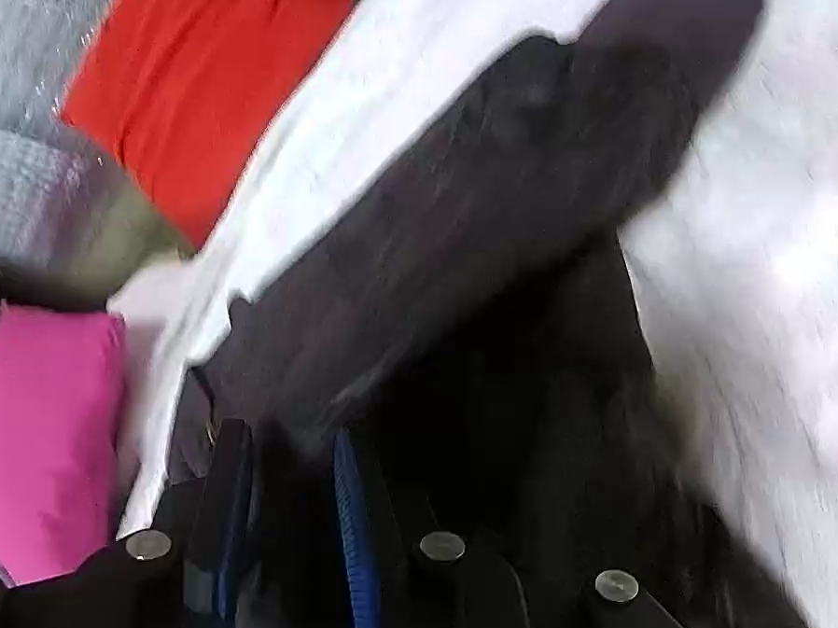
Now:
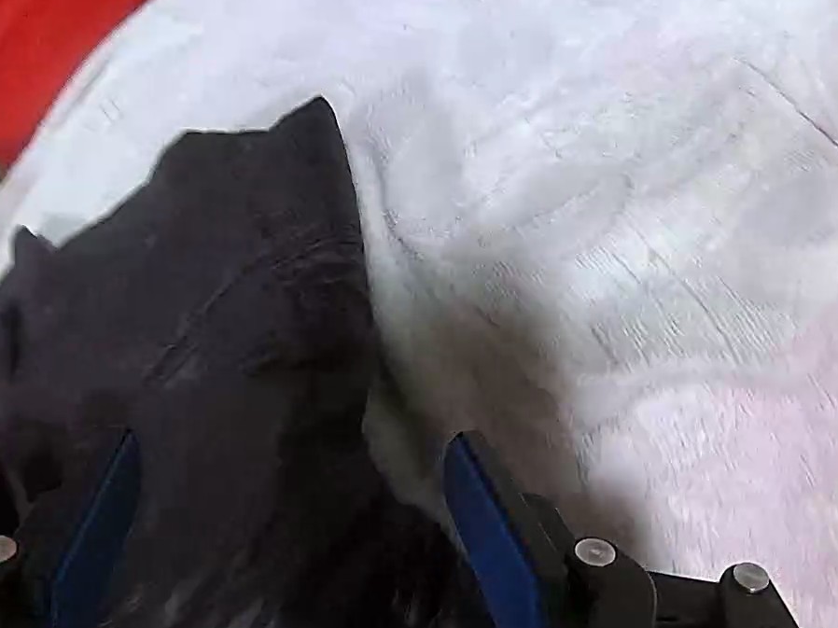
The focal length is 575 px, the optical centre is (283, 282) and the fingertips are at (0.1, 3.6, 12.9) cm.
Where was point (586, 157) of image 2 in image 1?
[766, 159]
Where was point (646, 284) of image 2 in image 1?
[836, 262]
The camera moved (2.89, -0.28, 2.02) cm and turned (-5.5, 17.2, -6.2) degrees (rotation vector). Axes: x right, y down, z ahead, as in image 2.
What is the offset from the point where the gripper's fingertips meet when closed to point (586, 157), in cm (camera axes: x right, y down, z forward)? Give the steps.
Same point in image 1: (766, 159)
Lens distortion: too large to triangulate
Estimated depth: about 17.5 cm
Right of the camera: about 10.4 cm
Down from the camera: about -4.3 cm
Offset = (right, down, depth) - fingertips = (10.4, -4.3, 17.5) - (0.1, 3.6, 12.9) = (10.3, -7.9, 4.6) cm
Between the fingers? no
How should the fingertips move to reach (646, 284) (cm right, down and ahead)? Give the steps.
Same point in image 1: (836, 262)
Lens distortion: too large to triangulate
Estimated depth: about 14.7 cm
Right of the camera: about 10.8 cm
Down from the camera: about 0.1 cm
Offset = (right, down, depth) - fingertips = (10.8, 0.1, 14.7) - (0.1, 3.6, 12.9) = (10.7, -3.5, 1.8) cm
Between the fingers? no
